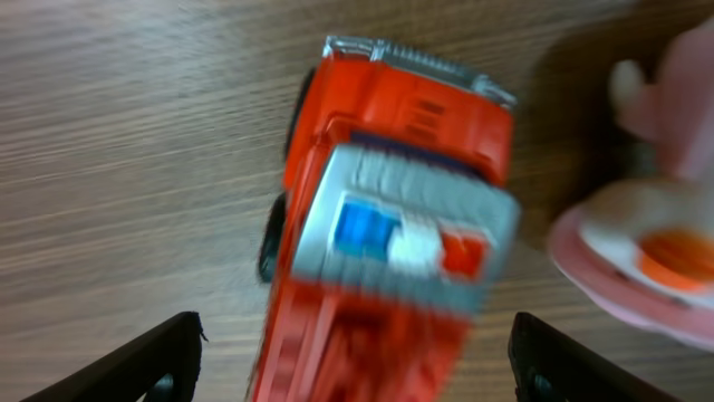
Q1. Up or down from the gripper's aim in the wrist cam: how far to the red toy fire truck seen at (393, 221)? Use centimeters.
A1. Move 4.1 centimetres up.

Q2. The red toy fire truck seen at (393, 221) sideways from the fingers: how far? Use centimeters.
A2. My estimate is 0.7 centimetres right.

